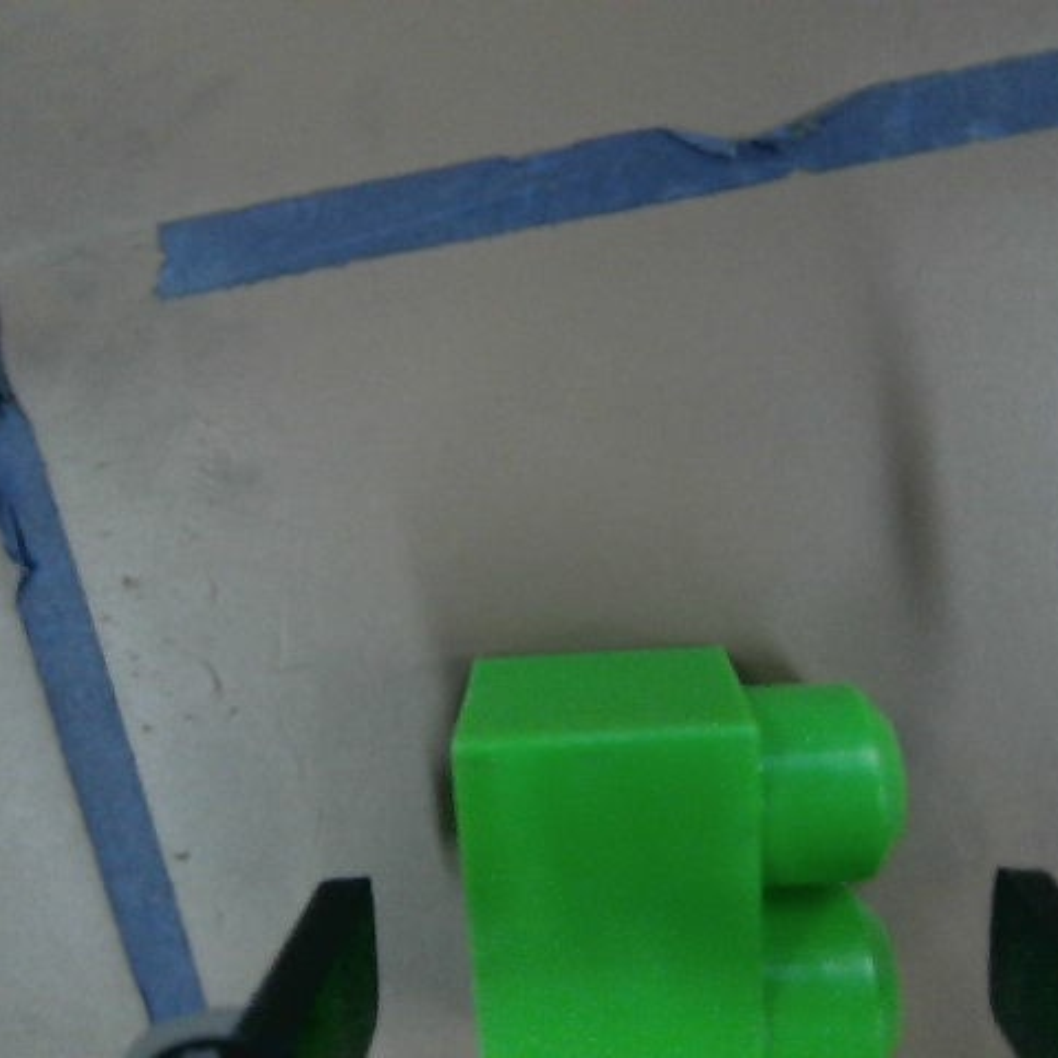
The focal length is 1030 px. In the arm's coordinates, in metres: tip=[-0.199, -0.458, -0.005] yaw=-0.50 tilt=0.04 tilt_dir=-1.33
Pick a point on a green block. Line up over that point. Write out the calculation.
Green block: at (642, 862)
Going straight down, the gripper lands at: (677, 898)
Offset right in the picture ≈ -0.007 m
Offset up in the picture ≈ 0.021 m
Picture right, in the arm's axes = (cos(yaw), sin(yaw)) = (cos(-0.50), sin(-0.50)) = (0.878, -0.479)
Picture up, in the arm's axes = (-sin(yaw), cos(yaw)) = (0.479, 0.878)
Move = offset right × picture right + offset up × picture up = -0.007 × (0.878, -0.479) + 0.021 × (0.479, 0.878) = (0.004, 0.022) m
Goal = tip + move = (-0.199, -0.458) + (0.004, 0.022) = (-0.195, -0.436) m
Length of the move = √(0.004² + 0.022²) = 0.022 m
Lined up before the move (within 0.02 m)? 0.022 ≥ 0.02, so no
